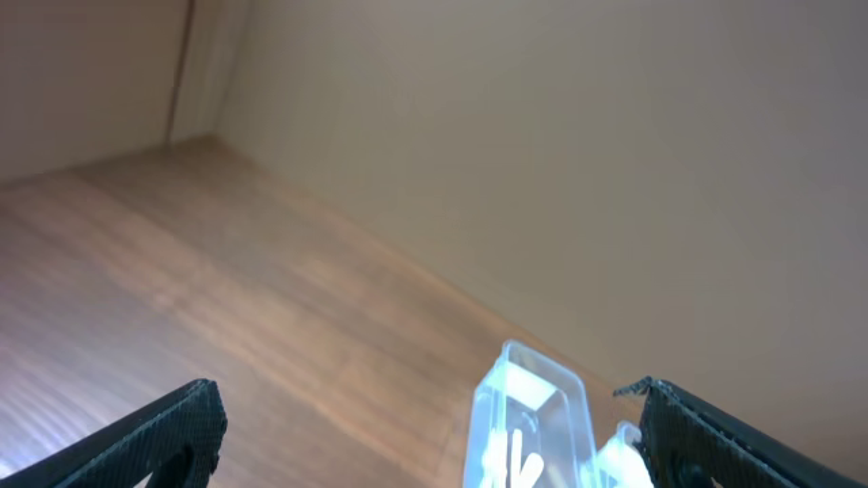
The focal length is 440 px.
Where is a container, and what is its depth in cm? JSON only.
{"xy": [532, 431], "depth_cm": 63.9}
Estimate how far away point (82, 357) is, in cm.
42.9
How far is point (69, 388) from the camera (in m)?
0.404
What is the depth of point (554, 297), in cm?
78.2
